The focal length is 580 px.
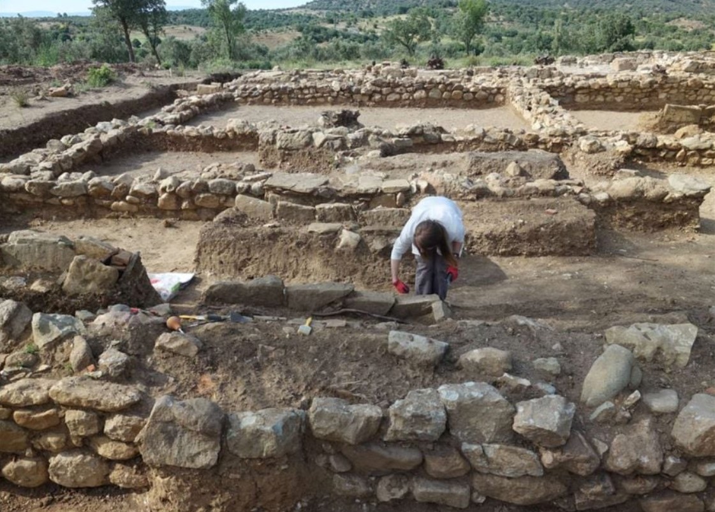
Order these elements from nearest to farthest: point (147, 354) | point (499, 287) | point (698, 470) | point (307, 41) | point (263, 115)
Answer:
point (698, 470) → point (147, 354) → point (499, 287) → point (263, 115) → point (307, 41)

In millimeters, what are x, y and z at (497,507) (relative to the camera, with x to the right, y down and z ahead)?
(721, 1296, 2977)

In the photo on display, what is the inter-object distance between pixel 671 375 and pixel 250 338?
248cm

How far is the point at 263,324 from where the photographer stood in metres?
3.86

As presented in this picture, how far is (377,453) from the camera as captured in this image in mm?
2928

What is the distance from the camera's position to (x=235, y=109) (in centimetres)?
1523

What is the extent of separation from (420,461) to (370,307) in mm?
1933

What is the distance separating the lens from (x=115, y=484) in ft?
10.6

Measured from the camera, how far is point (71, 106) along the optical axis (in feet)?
43.6

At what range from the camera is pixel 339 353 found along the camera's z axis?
11.3ft

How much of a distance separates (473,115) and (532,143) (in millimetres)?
4655

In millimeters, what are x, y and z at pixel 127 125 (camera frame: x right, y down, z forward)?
(-4346, -2456, 10891)

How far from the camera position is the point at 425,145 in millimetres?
10297

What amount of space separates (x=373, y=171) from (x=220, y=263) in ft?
8.80

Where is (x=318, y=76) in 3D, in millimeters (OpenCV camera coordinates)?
(-1233, -5698, 18281)

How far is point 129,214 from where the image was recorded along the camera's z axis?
782 centimetres

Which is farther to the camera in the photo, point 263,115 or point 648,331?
point 263,115

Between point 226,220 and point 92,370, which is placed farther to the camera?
point 226,220

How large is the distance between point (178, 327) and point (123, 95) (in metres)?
13.8

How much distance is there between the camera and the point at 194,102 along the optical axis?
1401 cm

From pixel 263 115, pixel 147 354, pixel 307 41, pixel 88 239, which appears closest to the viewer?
pixel 147 354

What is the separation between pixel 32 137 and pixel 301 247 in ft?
27.0

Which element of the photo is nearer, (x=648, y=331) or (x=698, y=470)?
(x=698, y=470)
